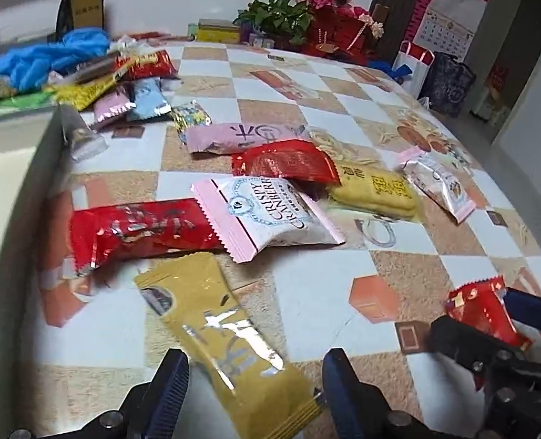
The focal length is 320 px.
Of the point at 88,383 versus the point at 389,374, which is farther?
the point at 389,374

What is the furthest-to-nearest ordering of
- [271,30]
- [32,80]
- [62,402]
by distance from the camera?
[271,30], [32,80], [62,402]

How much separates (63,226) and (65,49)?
0.956 feet

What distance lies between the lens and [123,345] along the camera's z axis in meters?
0.12

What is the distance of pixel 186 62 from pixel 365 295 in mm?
364

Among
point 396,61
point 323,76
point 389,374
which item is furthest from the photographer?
point 396,61

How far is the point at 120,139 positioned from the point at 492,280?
10.63 inches

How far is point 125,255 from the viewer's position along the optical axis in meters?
0.14

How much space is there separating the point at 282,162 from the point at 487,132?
3.53m

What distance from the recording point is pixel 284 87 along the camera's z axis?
360mm

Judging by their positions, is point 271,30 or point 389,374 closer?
point 389,374

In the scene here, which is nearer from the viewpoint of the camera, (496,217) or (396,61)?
(496,217)

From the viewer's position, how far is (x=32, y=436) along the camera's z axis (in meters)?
0.05

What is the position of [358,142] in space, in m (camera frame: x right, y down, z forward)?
(0.084, -0.076, 0.296)

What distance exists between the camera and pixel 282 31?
1212 mm

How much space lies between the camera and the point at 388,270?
7.23 inches

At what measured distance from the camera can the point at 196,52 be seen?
413 millimetres

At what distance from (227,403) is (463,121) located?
3.40m

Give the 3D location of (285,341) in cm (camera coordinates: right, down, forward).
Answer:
(0.7, 5.5, 13.8)

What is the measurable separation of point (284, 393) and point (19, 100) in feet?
1.19

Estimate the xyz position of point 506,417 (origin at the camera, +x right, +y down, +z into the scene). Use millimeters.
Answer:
(81, 61, 70)

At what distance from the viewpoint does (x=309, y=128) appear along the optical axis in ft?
0.96

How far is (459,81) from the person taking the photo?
54.35 inches
